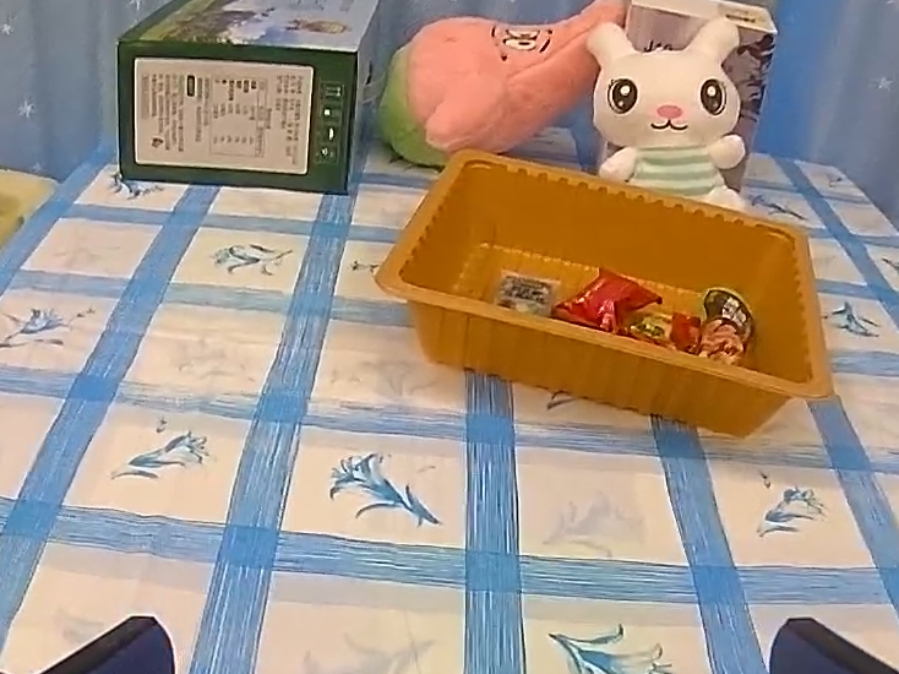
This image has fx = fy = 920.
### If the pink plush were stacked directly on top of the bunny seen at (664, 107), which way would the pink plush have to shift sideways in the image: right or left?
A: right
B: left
A: right

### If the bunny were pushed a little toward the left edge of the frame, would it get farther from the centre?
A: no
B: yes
A: no

